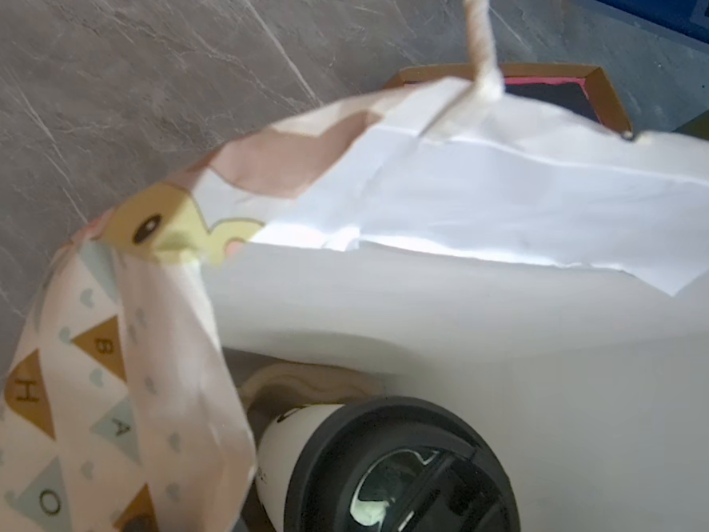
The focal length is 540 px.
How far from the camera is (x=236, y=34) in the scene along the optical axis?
16.02 inches

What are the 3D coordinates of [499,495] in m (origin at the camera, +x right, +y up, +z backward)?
(0.048, -0.078, -0.226)

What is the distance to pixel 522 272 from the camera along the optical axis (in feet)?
0.58

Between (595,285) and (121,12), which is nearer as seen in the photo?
(595,285)

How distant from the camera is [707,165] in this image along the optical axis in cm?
12.2

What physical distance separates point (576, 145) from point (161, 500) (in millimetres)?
89

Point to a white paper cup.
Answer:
[276, 476]

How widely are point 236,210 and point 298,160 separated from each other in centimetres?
1.3

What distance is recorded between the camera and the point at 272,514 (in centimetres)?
23.6

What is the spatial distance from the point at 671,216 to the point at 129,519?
122 millimetres

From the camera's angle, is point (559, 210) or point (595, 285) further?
point (595, 285)

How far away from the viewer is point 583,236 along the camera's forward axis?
5.52 inches

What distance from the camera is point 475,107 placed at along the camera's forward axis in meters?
0.10

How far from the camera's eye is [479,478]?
225mm

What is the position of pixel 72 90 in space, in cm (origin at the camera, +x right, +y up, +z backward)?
(-18.7, 11.1, -32.1)

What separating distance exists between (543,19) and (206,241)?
1.998 feet

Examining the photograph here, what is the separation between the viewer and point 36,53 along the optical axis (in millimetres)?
313

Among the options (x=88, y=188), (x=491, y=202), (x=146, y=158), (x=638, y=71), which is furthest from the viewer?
(x=638, y=71)
